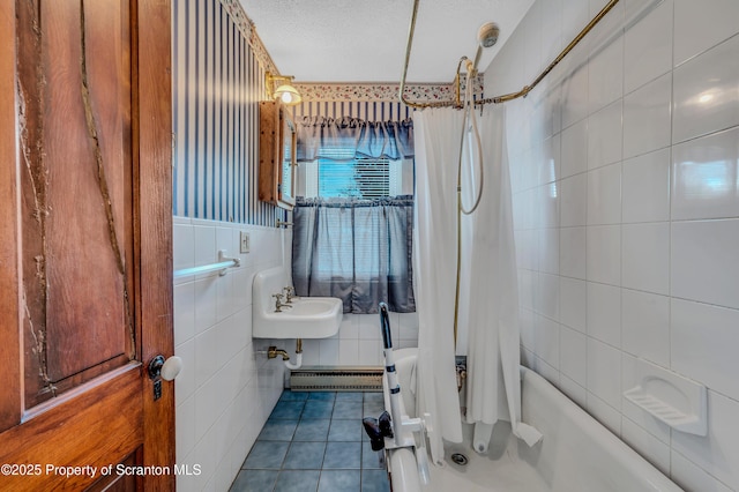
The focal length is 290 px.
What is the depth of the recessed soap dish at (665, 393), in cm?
79.6
